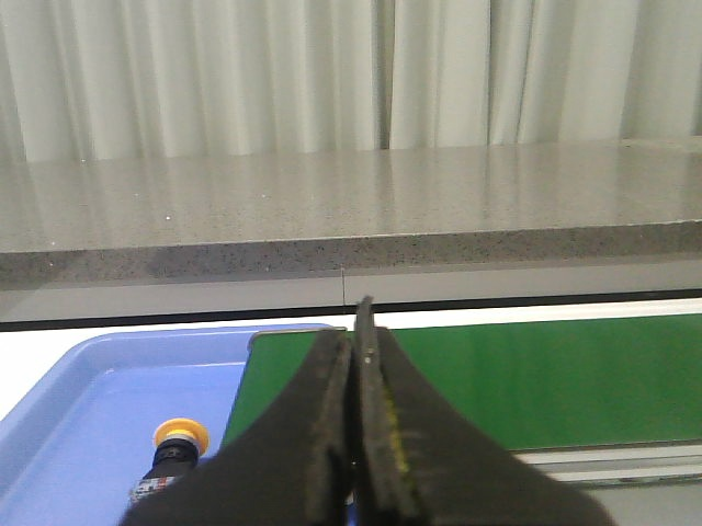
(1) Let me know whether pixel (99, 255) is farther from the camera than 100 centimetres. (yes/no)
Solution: No.
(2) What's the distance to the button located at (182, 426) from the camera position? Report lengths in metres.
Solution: 0.382 metres.
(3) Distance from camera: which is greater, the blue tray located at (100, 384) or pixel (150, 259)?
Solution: Pixel (150, 259).
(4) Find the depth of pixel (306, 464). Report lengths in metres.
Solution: 0.063 metres.
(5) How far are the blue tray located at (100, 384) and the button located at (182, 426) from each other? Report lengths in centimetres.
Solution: 14.8 centimetres.
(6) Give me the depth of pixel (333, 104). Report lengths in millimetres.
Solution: 1038 millimetres.
